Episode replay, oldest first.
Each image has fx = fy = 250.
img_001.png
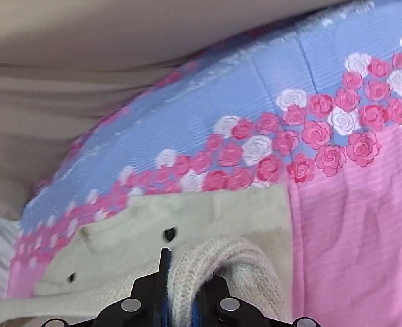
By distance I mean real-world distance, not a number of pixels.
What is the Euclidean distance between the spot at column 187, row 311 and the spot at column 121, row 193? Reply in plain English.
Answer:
Somewhere around 31.6 centimetres.
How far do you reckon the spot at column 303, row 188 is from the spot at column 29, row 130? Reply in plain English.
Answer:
~64.7 centimetres
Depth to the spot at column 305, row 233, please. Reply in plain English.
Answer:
Depth: 18.7 centimetres.
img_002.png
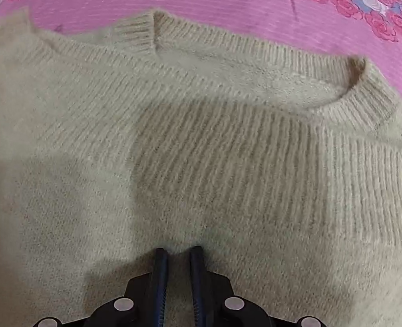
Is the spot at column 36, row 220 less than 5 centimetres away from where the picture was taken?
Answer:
no
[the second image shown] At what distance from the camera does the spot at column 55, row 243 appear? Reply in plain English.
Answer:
I'd say 11.5 centimetres.
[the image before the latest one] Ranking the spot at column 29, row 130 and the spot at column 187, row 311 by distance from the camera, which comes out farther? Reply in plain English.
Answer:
It would be the spot at column 29, row 130.
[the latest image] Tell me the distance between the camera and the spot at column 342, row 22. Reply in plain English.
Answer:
It's about 15.1 centimetres away.
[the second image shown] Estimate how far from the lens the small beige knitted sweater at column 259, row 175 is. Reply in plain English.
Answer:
Somewhere near 12.2 centimetres.
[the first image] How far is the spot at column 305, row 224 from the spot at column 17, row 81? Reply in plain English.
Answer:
Straight line: 56.5 centimetres.
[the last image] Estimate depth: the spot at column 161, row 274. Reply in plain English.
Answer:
Around 9.0 centimetres.
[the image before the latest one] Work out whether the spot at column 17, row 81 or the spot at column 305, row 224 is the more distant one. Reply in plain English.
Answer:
The spot at column 17, row 81.
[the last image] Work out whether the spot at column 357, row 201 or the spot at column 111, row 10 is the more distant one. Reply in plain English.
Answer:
My answer is the spot at column 111, row 10.
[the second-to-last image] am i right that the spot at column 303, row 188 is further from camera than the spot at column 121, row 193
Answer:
no
